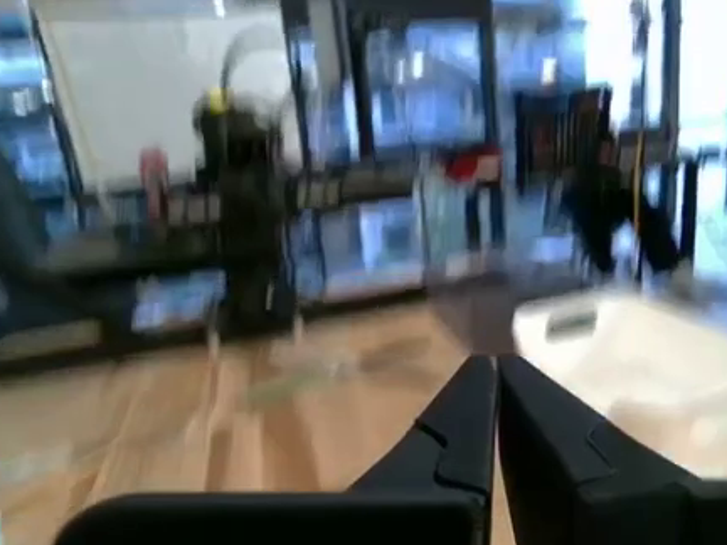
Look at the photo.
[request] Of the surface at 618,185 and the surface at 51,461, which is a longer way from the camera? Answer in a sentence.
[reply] It would be the surface at 618,185.
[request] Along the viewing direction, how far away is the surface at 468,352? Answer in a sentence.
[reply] It's roughly 59.1 centimetres from the lens.
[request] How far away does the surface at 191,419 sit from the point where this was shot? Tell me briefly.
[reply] 55.9 centimetres, roughly.
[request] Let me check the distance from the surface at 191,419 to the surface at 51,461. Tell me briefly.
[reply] ~11.6 centimetres
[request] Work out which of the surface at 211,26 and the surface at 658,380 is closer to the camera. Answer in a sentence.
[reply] Pretty sure it's the surface at 658,380.
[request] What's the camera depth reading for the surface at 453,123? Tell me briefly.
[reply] Roughly 364.9 centimetres.
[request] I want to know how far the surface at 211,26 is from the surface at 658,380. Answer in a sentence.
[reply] It's about 300.8 centimetres.
